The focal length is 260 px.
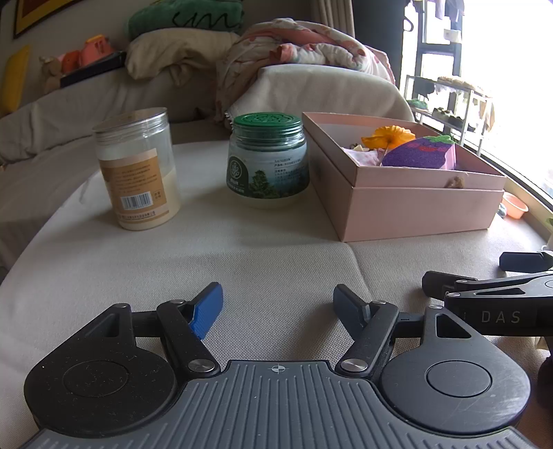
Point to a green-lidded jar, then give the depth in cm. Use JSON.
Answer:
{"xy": [268, 160], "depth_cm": 21.7}

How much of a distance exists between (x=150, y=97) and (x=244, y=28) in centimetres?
48.6

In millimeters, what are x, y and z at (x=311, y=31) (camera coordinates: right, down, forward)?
(84, -486, 499)

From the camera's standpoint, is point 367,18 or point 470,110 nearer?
point 367,18

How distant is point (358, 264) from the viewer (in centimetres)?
18.9

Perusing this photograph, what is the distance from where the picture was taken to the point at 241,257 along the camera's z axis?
194 mm

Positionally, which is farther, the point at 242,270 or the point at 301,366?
the point at 242,270

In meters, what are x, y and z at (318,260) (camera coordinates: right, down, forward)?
(0.031, 0.025, 0.193)

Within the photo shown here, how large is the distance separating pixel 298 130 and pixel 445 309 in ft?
0.623

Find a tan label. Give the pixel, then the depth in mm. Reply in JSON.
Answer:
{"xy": [137, 169], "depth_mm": 188}

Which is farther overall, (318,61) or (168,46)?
(168,46)

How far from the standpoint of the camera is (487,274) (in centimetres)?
17.2

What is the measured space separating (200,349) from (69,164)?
0.819 metres

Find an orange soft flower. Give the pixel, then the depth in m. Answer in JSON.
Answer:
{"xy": [391, 134], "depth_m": 0.291}

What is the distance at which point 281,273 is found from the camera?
182mm

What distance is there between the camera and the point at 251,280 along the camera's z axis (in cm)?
17.6

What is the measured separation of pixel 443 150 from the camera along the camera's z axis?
0.696 feet

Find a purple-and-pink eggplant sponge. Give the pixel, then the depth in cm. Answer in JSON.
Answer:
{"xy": [420, 153], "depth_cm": 22.3}

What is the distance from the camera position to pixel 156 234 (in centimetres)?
21.6

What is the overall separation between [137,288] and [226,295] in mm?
68

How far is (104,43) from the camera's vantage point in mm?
739
